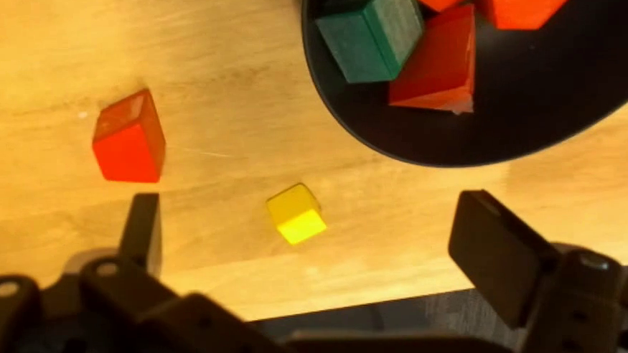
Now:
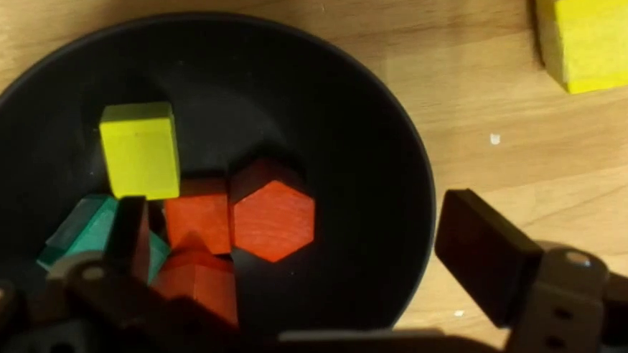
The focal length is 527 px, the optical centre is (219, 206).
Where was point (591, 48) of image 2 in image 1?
out of view
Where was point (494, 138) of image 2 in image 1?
out of view
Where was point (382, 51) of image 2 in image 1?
out of view
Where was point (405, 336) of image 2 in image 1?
on the gripper
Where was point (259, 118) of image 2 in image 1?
out of view
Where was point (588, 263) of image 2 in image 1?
on the gripper
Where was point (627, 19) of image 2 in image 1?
out of view
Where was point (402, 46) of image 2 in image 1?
out of view
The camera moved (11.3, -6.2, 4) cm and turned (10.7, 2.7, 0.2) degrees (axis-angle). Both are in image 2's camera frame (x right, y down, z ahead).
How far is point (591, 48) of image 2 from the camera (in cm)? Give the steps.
Same point in image 1: out of view, so can't triangulate
Estimated depth ≈ 19.4 cm
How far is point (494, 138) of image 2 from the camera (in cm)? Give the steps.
Same point in image 1: out of view, so can't triangulate
Estimated depth ≈ 23.5 cm
